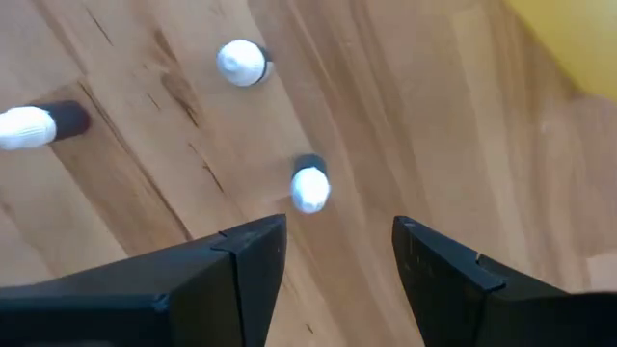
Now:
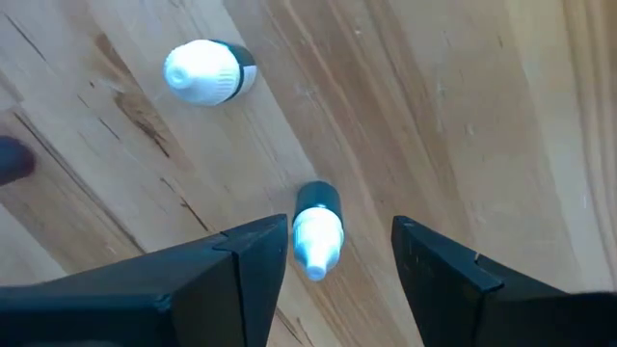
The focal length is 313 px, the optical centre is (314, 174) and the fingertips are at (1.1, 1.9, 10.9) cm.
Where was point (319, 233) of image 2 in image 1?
[311, 185]
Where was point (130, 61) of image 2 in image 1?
[177, 51]
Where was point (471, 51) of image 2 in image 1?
[429, 64]
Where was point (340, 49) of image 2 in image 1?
[335, 55]
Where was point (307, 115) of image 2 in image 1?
[307, 102]
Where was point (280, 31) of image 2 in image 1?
[293, 38]
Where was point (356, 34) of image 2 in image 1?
[347, 45]
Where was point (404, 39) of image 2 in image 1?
[381, 51]
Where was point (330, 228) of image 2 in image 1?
[321, 183]
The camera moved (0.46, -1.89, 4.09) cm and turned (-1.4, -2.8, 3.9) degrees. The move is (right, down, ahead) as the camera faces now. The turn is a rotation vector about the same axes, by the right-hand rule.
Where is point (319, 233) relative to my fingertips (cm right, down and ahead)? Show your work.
Match in image 1: (311, 185)
Lens distortion: small
Corrected for the turn = (311, 185) rotated by (1.4, 2.8, -3.9) degrees = (327, 177)
Parallax in y = 177 - 233 = -56 px
Pixels from centre = 177 - 174 = 3 px
Depth = (focal length * move down - pixels from centre * move ahead) / parallax = (313 * (-1.89) - 3 * 4.09) / (-56) = (-591.57 - 12.27) / (-56) = -603.84 / (-56) = 10.8 cm
Right of the camera = (x - centre x) * depth / focal length = (319 - 314) * 10.8 / 313 = 0.2 cm
Down from the camera = (y - centre y) * depth / focal length = (233 - 174) * 10.8 / 313 = 2.0 cm
Offset = (right, down, depth) - fingertips = (0.2, 2.0, 10.8) - (1.1, 1.9, 10.9) = (-0.9, 0.1, -0.1) cm
Between the fingers? yes
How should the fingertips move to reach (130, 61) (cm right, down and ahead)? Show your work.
Match in image 1: (177, 51)
Lens distortion: small
Corrected for the turn = (177, 51) rotated by (1.4, 2.8, -3.9) degrees = (186, 54)
Parallax in x = 186 - 130 = 56 px
Pixels from centre = 186 - 314 = -128 px
Depth = (focal length * move right - pixels from centre * move ahead) / parallax = (313 * 0.46 - (-128) * 4.09) / 56 = (143.98 - (-523.52)) / 56 = 667.5 / 56 = 11.9 cm
Right of the camera = (x - centre x) * depth / focal length = (130 - 314) * 11.9 / 313 = -7.0 cm
Down from the camera = (y - centre y) * depth / focal length = (61 - 174) * 11.9 / 313 = -4.3 cm
Offset = (right, down, depth) - fingertips = (-7.0, -4.3, 11.9) - (1.1, 1.9, 10.9) = (-8.1, -6.2, 1.0) cm
Between the fingers? no
